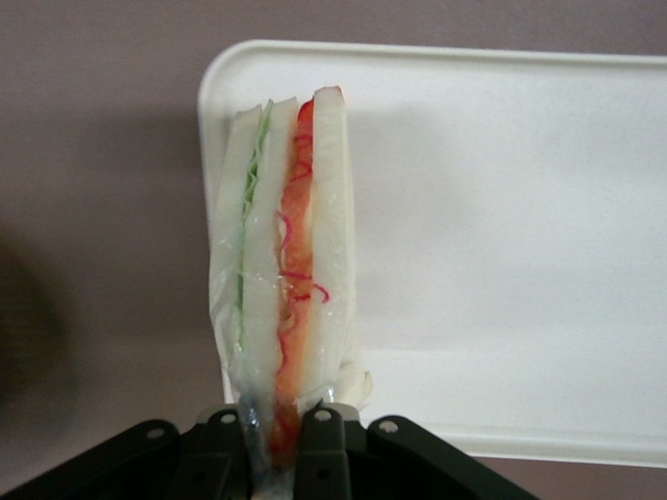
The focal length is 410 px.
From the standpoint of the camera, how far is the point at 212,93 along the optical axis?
0.707ft

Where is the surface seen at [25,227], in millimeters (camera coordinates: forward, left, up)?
(255, 197, 18)

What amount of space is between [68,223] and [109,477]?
8.32 inches

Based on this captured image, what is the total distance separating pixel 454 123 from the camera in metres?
0.218

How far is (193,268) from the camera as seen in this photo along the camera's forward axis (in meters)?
0.262

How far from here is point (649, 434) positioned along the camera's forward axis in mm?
297

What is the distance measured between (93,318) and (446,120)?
0.867 feet

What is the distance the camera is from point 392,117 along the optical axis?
8.56 inches

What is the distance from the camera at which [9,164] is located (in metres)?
0.239

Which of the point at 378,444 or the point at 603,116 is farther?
the point at 603,116

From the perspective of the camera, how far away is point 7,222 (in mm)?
254

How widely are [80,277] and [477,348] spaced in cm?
27.1

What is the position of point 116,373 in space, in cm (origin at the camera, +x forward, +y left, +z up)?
(29.8, 16.3, -8.8)

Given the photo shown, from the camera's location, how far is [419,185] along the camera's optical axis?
23.1 cm

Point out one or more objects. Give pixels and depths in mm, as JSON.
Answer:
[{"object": "large flat cream-beige rectangular tray", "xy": [500, 208], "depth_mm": 235}, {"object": "sandwich", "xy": [283, 260], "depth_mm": 131}]

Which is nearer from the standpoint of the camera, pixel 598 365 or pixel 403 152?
pixel 403 152

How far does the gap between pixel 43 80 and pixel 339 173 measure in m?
0.190
